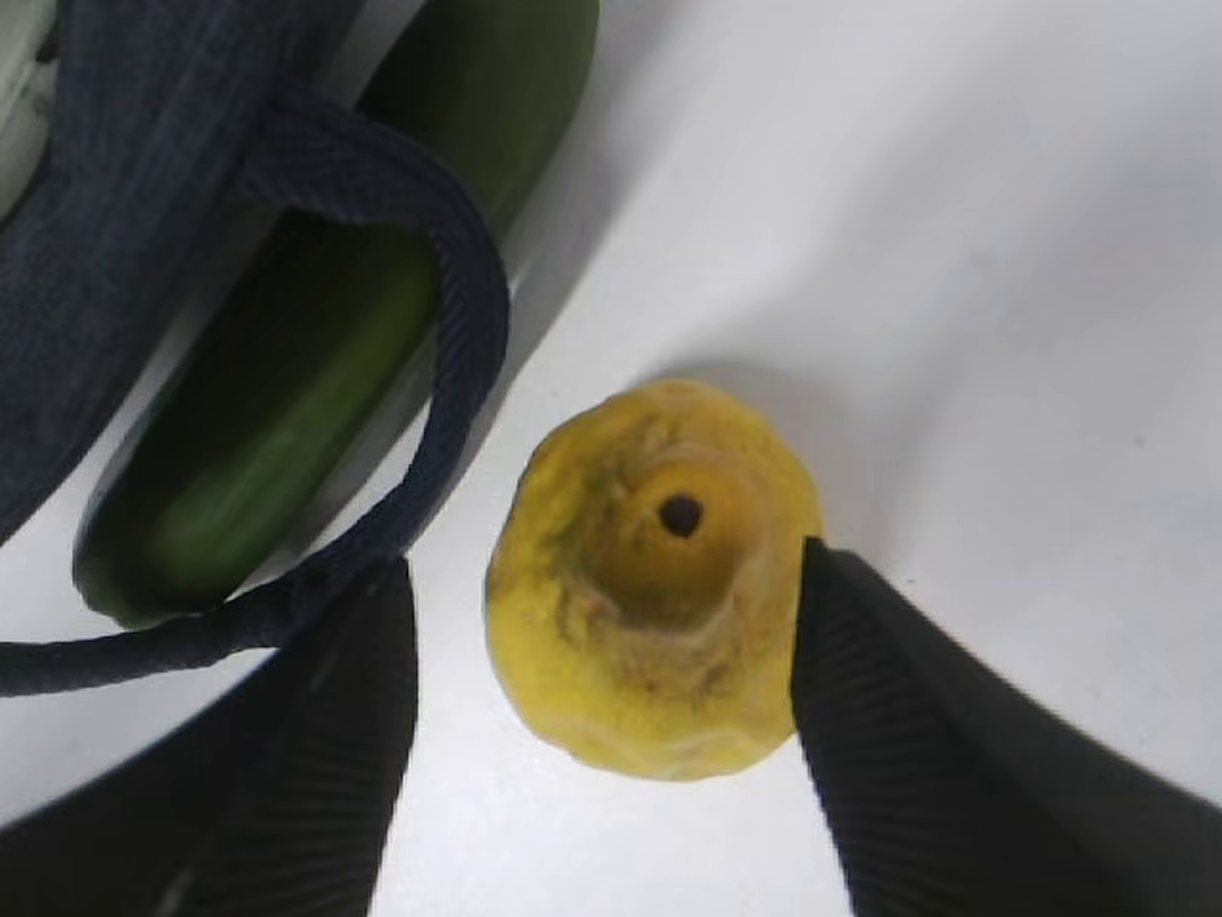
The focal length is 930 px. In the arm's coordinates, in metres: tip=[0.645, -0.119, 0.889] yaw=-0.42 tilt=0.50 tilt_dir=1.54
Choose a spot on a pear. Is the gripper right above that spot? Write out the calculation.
Pear: pixel (652, 575)
Where the gripper would land: (641, 585)
Error right in the picture ~ 0.001 m
Error up in the picture ~ 0.002 m
Picture right, in the arm's axes = (cos(yaw), sin(yaw)) = (cos(-0.42), sin(-0.42)) = (0.913, -0.408)
Picture up, in the arm's axes = (-sin(yaw), cos(yaw)) = (0.408, 0.913)
Move = error right * picture right + error up * picture up = 0.001 * (0.913, -0.408) + 0.002 * (0.408, 0.913) = (0.002, 0.001) m
New position = tip + move = (0.645, -0.119) + (0.002, 0.001) = (0.647, -0.118) m
Distance to move = sqrt(0.002**2 + 0.001**2) = 0.002 m
Lined up (within 0.02 m)? 0.002 < 0.02, so yes
